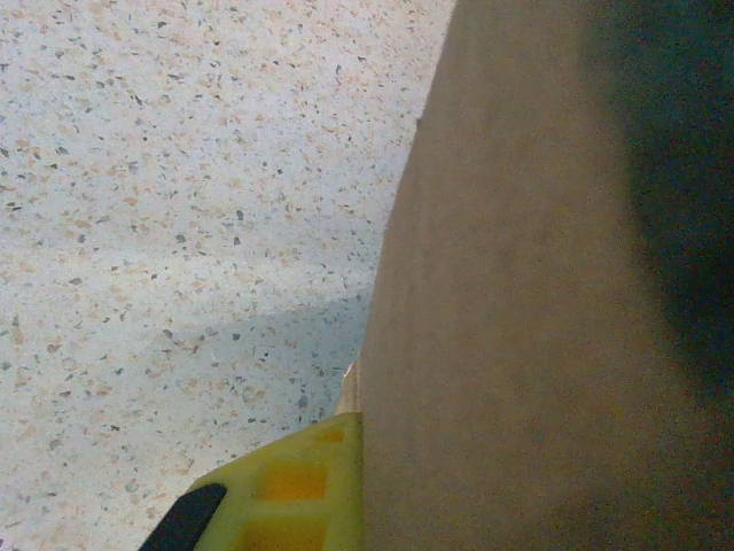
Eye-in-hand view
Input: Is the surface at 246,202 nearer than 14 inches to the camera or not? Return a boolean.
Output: true
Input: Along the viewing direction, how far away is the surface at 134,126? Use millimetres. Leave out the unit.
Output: 179
